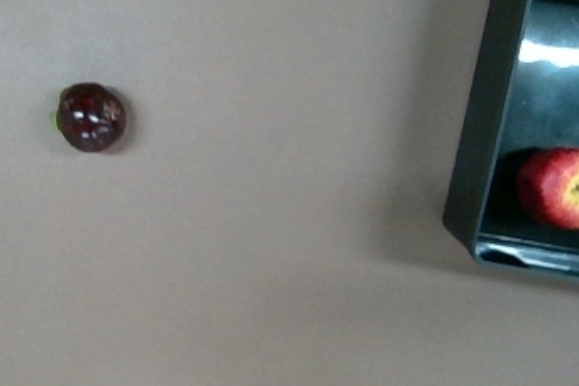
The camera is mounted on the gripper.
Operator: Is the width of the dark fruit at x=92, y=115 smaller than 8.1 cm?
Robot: yes
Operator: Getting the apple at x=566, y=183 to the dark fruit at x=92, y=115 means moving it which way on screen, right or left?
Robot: left
